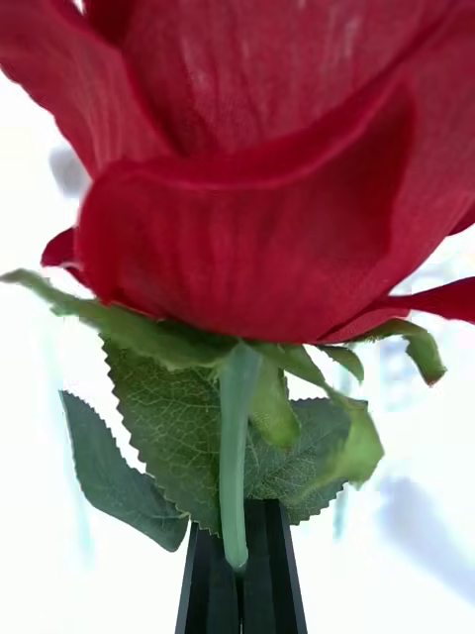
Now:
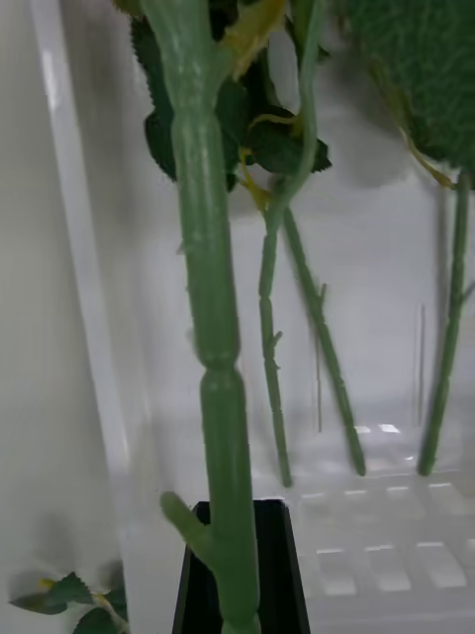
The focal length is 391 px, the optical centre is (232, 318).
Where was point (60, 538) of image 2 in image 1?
out of view
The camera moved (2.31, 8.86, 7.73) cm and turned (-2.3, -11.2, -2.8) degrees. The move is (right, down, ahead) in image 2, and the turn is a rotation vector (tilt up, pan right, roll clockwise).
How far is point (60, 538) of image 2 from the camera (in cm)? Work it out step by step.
In image 1: out of view, so can't triangulate
Estimated depth: about 25.7 cm
